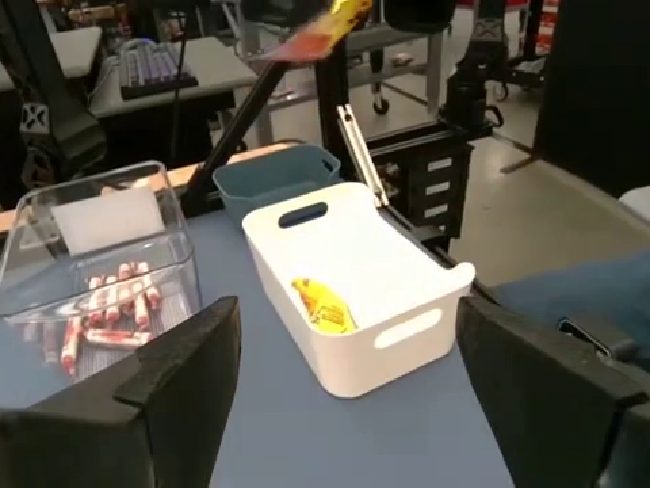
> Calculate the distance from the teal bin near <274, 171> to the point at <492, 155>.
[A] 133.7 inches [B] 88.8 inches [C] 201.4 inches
[B]
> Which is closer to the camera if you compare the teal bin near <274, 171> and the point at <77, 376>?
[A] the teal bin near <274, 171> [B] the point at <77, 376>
[B]
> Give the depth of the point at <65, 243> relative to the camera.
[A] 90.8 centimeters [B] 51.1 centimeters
[B]
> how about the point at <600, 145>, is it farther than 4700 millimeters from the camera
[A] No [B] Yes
[A]
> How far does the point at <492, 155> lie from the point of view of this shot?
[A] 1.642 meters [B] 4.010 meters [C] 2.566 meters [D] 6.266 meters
[C]
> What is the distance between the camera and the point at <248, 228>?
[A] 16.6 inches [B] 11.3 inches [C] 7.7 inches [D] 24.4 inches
[A]
